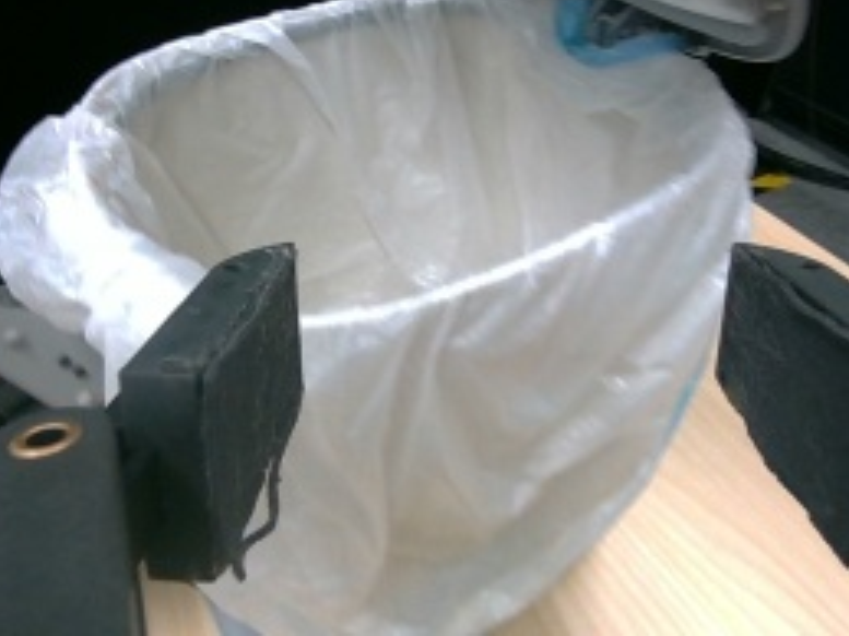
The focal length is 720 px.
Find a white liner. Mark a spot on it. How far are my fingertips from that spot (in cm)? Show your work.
Where the fingertips would meet: at (504, 283), depth: about 11.2 cm
White liner: at (444, 342), depth: about 17.5 cm
Forward = object depth - fingertip depth = 17.5 - 11.2 = 6.3 cm
Right of the fingertips: about -1.0 cm
Down from the fingertips: about 1.8 cm
Distance = sqrt(forward^2 + right^2 + down^2) = sqrt(6.3^2 + (-1.0)^2 + 1.8^2) = 6.6 cm
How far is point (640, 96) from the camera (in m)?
0.253
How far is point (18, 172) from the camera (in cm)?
25.1
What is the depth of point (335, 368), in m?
0.167
